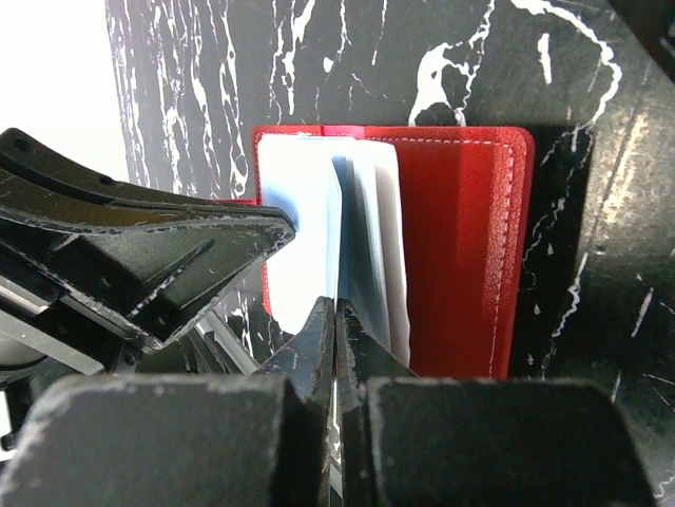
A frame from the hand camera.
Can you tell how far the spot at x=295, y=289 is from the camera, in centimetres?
21.0
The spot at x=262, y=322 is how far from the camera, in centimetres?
27.3
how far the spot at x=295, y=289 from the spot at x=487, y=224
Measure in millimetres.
121
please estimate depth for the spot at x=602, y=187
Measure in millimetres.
92
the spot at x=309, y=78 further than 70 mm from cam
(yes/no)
yes
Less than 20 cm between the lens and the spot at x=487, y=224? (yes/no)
yes
